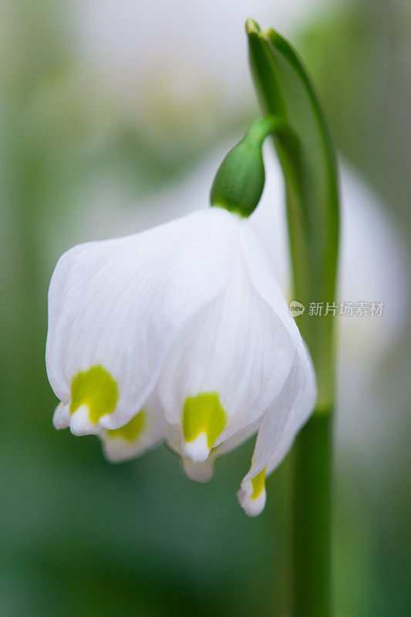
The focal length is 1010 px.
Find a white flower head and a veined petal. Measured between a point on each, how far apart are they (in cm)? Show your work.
White flower head: at (176, 344), depth ≈ 8.9 cm
Veined petal: at (225, 365), depth ≈ 8.9 cm
Difference across the image ≈ 0.5 cm
Depth difference = 8.9 - 8.9 = 0.0 cm
Total distance = sqrt(difference across the image^2 + depth difference^2) = sqrt(0.5^2 + 0.0^2) = 0.5 cm
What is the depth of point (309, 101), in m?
0.100
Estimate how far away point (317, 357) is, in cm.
10.7
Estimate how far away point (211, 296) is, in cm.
8.8
